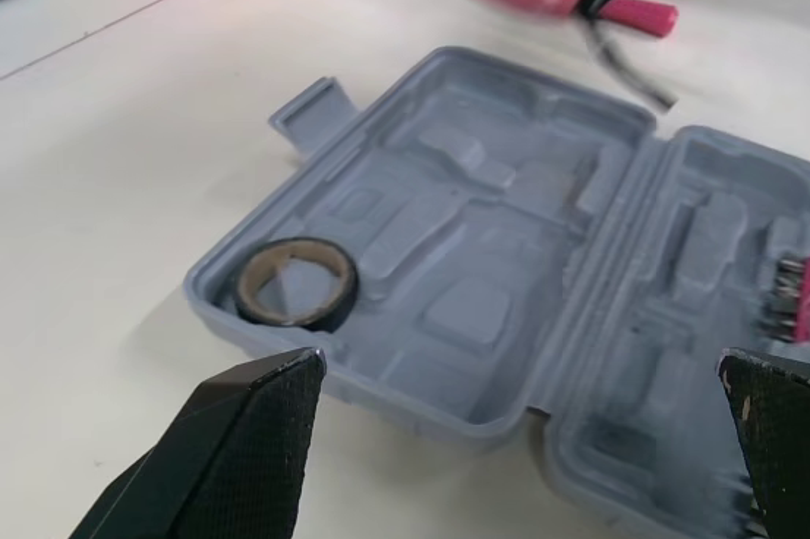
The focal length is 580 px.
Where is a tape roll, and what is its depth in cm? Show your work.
Pixel: (317, 251)
Edge pixels: (238, 276), (358, 289)
Apparent size = √((358 − 238)² + (289 − 276)²) = 121 px
Real size ≈ 4.3 cm
Distance from the camera = focal length × real size / apparent size = 580 × 4.3 / 121 = 20.6 cm
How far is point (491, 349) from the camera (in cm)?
20.1
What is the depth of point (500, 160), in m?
0.272
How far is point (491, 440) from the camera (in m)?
0.169
